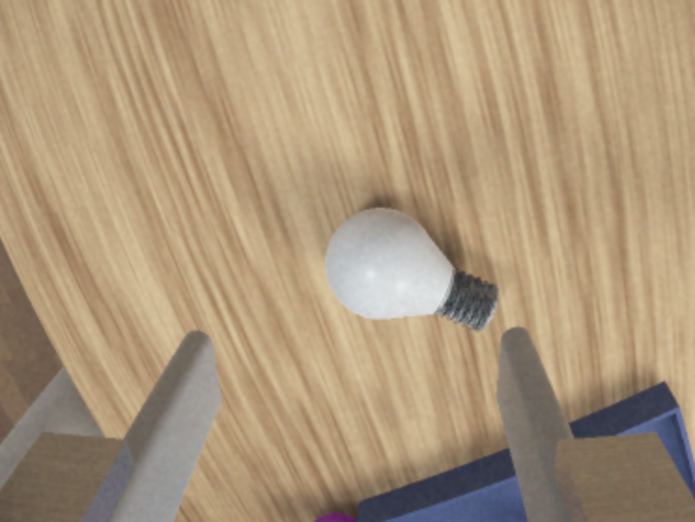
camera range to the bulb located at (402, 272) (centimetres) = 26.2
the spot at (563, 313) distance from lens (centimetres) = 31.7
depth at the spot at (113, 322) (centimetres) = 34.9
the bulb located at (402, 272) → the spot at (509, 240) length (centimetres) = 7.3
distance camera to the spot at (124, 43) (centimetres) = 28.1
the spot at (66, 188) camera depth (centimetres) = 31.7
